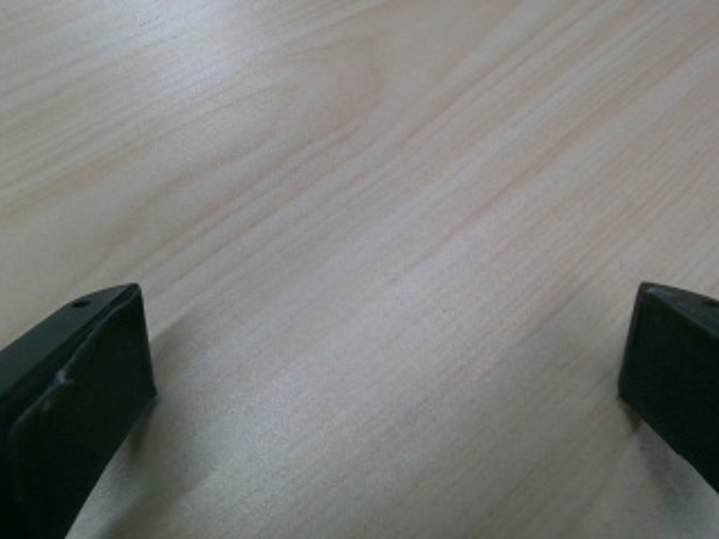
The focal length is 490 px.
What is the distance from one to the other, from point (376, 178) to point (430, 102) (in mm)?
34

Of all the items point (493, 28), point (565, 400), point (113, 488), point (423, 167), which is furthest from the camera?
point (493, 28)

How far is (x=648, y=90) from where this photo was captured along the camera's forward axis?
0.526ft

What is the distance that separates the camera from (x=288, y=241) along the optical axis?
13.0cm

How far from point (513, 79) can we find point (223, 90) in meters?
0.093

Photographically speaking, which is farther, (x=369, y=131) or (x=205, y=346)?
(x=369, y=131)

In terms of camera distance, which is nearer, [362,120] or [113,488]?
[113,488]

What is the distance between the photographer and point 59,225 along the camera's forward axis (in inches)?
5.04

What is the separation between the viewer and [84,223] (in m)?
0.129

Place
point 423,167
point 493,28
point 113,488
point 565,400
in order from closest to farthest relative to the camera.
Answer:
point 113,488, point 565,400, point 423,167, point 493,28

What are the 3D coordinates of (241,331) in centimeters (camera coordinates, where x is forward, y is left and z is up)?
(11.9, 2.9, -1.5)

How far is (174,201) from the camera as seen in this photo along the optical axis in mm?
133

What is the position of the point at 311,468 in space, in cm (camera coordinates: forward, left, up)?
(10.6, 1.1, -4.4)

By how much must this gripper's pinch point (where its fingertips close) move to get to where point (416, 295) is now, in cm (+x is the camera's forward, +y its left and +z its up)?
(1.2, -1.0, 0.1)

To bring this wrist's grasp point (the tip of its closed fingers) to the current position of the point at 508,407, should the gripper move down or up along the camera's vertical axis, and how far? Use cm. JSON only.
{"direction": "down", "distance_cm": 2.5}

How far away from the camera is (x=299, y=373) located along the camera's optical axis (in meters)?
0.115

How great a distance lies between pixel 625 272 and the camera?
0.432 feet

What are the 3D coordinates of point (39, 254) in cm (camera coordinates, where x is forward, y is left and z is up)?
(12.4, 8.4, 0.4)

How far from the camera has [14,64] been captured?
0.152m

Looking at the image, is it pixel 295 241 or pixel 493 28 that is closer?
pixel 295 241

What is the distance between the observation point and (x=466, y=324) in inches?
4.84

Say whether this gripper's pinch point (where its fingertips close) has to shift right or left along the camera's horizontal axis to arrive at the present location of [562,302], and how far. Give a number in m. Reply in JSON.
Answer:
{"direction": "right", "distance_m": 0.048}

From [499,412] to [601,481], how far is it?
0.083 ft

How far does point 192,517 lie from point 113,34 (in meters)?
0.152

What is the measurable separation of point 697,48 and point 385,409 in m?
0.164

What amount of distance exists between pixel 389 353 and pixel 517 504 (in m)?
0.042

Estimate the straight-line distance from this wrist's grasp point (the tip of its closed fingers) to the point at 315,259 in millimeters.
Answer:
24
